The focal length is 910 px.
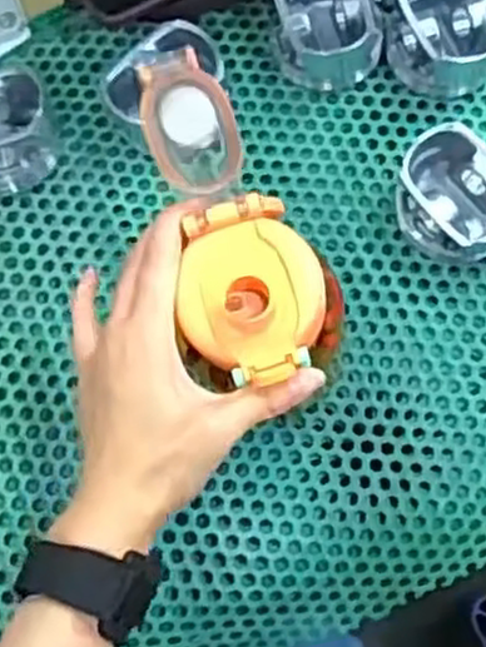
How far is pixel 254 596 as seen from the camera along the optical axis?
1.760ft

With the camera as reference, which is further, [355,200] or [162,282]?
[355,200]

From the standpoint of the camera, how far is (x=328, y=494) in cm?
53.9

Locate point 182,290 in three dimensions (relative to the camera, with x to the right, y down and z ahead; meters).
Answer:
(-0.027, -0.015, 0.420)

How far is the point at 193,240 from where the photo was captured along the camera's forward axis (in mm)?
424

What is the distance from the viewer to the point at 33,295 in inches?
22.68

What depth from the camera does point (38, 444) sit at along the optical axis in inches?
21.95

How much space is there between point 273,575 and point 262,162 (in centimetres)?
25.2

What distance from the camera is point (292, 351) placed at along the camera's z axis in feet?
1.346

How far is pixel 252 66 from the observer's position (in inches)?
23.57

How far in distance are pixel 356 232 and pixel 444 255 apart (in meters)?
0.057

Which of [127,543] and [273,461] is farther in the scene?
[273,461]

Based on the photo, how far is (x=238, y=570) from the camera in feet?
1.747

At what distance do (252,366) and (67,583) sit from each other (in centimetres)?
11.7

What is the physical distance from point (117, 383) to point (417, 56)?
0.297 meters

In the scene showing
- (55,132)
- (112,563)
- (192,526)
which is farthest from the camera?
(55,132)

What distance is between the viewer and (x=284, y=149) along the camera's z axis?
0.583m

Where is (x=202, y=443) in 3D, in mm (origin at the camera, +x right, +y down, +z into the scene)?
(-17, 51, 402)

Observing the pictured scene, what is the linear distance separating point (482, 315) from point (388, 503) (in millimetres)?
125

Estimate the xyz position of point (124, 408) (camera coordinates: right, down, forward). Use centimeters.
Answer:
(-5.1, 3.7, 40.8)

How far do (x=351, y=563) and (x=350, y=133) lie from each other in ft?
0.875

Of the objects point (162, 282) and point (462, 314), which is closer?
point (162, 282)

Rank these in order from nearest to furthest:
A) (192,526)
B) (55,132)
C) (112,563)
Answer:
1. (112,563)
2. (192,526)
3. (55,132)
